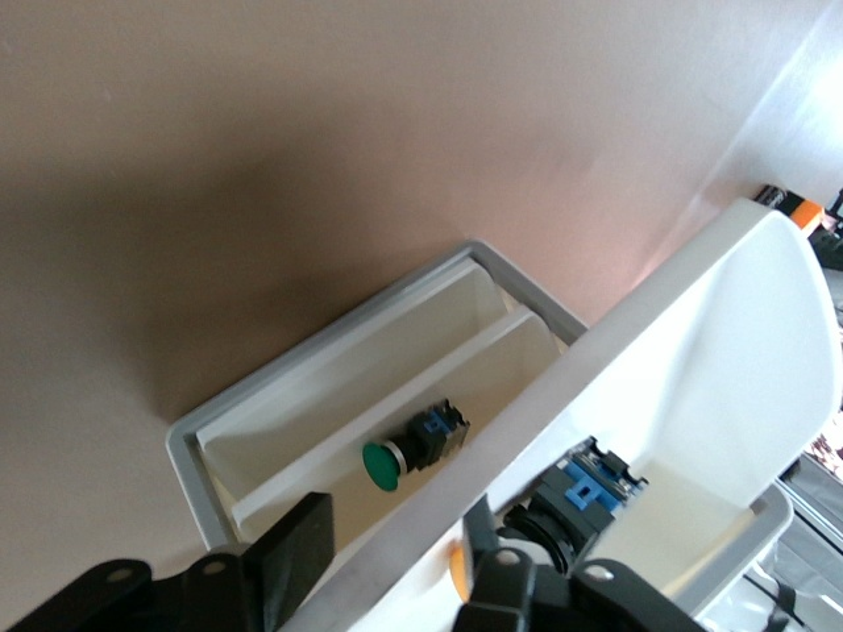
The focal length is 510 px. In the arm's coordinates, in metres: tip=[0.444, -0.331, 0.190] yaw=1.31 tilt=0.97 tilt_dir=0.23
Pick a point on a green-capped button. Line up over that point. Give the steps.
Green-capped button: at (410, 448)
Going straight down, the gripper lands at: (188, 200)
Error right in the image ≈ 0.058 m
Error up in the image ≈ -0.183 m
Image right, in the arm's axes = (cos(yaw), sin(yaw)) = (cos(1.31), sin(1.31)) = (0.258, 0.966)
Image up, in the arm's axes = (-sin(yaw), cos(yaw)) = (-0.966, 0.258)
Move = error right × image right + error up × image up = 0.058 × (0.258, 0.966) + (-0.183) × (-0.966, 0.258) = (0.192, 0.009) m
New position = tip + move = (0.444, -0.331) + (0.192, 0.009) = (0.636, -0.322) m
Length of the move = √(0.192² + 0.009²) = 0.192 m
Already lined up (within 0.02 m)? 0.192 ≥ 0.02, so no
